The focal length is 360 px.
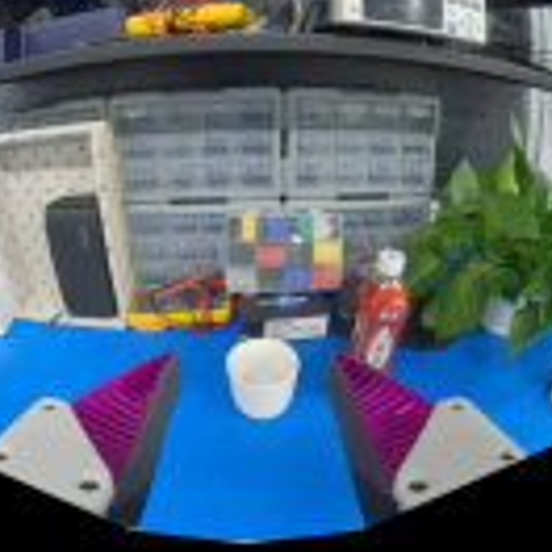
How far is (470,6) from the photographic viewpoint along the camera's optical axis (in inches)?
13.49

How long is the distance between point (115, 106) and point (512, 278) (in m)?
0.652

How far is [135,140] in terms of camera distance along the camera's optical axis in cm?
52.9

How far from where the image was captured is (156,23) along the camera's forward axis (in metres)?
0.385

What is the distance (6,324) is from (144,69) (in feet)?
1.880

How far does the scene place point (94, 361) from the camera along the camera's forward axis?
52.6 centimetres

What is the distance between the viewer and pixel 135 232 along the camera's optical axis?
61.3 cm

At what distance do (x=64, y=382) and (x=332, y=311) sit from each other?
1.490 ft

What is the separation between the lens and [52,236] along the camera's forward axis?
50.1 cm

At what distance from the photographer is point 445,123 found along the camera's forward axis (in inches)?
27.70

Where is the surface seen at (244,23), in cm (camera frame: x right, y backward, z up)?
(-3.7, -40.1, 33.3)

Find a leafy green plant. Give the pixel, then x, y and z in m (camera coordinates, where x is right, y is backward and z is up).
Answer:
[533,257], at (0.366, -0.422, 0.008)

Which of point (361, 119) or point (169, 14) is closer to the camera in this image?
point (169, 14)

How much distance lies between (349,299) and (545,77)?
1.632 ft

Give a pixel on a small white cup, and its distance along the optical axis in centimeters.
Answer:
(265, 374), 48.5 centimeters

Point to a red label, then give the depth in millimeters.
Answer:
[382,315], 389 millimeters

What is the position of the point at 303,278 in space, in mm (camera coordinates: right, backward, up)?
(46, -614, -4)

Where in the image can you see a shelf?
(198,39)

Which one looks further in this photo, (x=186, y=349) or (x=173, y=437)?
(x=186, y=349)

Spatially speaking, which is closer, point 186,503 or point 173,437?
point 186,503

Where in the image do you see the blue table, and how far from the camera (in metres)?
[240,466], 0.394 metres

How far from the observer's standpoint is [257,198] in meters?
0.601
